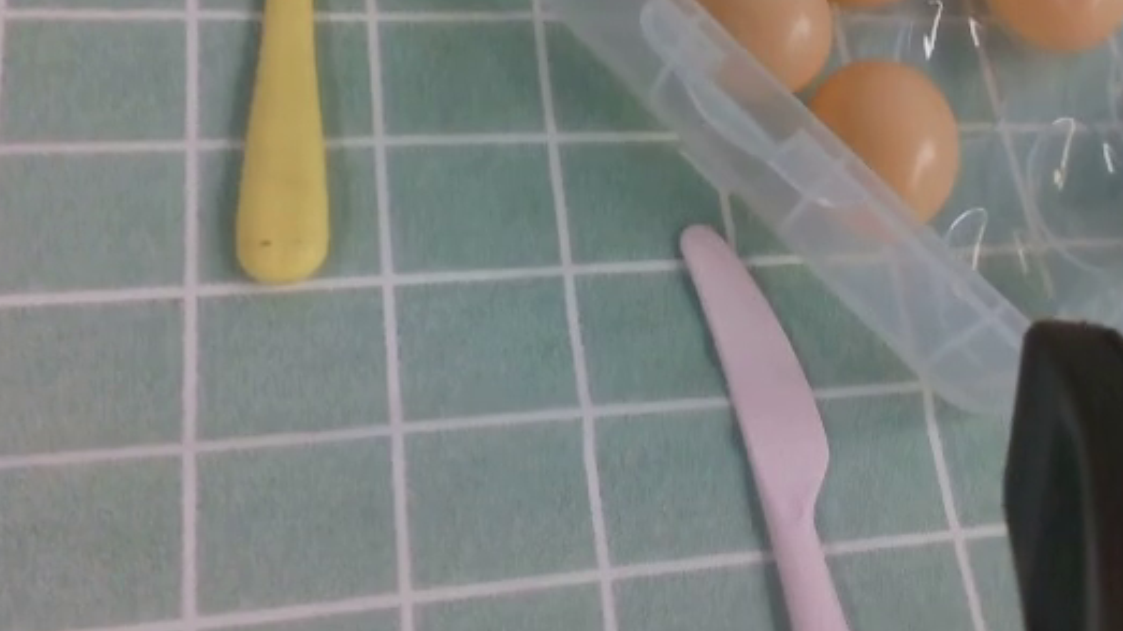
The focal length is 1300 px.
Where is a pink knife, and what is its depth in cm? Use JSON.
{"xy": [765, 383], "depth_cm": 34.1}
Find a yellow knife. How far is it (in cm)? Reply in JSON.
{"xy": [284, 202], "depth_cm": 32.8}
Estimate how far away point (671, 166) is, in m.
0.367
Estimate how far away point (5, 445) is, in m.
0.299
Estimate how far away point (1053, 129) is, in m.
0.400
